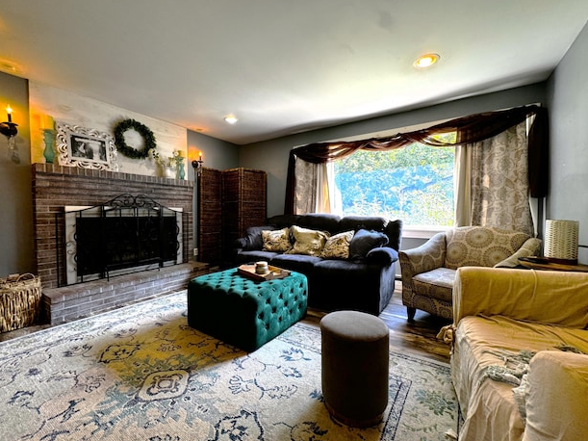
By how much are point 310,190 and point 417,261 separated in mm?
2282

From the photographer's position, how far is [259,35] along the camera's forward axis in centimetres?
190

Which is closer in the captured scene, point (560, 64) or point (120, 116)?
point (560, 64)

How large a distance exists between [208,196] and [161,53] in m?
2.59

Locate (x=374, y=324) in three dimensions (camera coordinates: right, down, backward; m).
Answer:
(0.44, 0.57, -1.38)

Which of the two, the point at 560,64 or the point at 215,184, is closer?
the point at 560,64

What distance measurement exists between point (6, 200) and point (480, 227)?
4904 mm

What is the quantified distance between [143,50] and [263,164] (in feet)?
9.72

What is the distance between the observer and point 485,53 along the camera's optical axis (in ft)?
6.99

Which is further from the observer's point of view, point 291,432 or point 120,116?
point 120,116

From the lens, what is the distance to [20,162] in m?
2.54

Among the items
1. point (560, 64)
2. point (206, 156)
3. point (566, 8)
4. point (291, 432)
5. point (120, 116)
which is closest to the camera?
point (291, 432)

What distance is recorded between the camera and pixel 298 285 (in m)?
2.39

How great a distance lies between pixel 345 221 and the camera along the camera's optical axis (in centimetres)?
355

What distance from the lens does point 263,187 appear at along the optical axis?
15.9 feet

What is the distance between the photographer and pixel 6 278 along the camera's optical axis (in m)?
2.36

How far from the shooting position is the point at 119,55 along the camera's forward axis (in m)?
2.12

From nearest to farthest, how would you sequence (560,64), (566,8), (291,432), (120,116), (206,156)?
1. (291,432)
2. (566,8)
3. (560,64)
4. (120,116)
5. (206,156)

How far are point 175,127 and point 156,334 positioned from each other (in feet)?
10.3

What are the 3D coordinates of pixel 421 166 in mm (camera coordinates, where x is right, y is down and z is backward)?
(1771, -757, -3470)

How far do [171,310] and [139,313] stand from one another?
31cm

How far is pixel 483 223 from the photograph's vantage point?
2.96 m

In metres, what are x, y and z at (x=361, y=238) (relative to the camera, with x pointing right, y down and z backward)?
(0.80, 0.21, -3.00)
